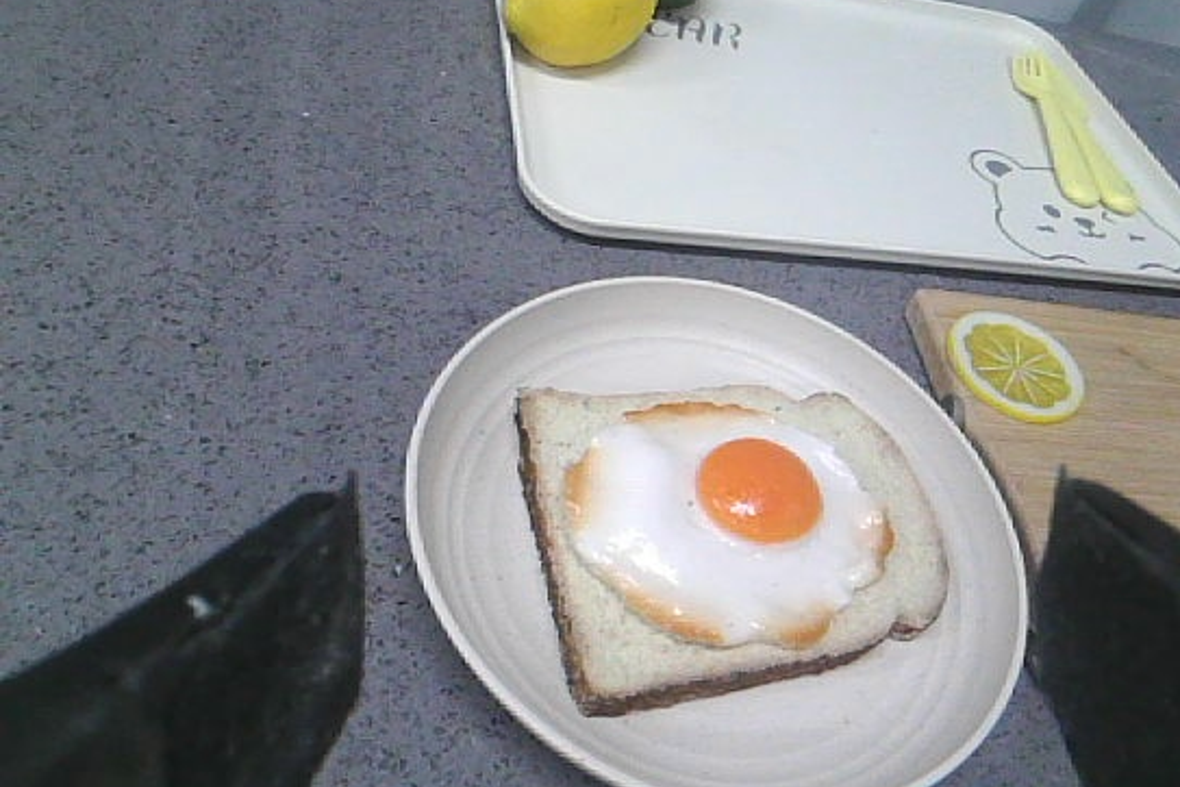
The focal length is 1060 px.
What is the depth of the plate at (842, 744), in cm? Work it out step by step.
Physical span ≈ 19.4 cm
Opposite edges: (422, 405), (1007, 697)
Span in pixels = √((1007 − 422)² + (697 − 405)²) = 654 px
Distance = focal length × physical span ÷ span in pixels = 1060 × 19.4 ÷ 654 = 31.4 cm
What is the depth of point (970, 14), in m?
0.714
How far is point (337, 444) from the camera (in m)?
0.339
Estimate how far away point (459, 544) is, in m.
0.316
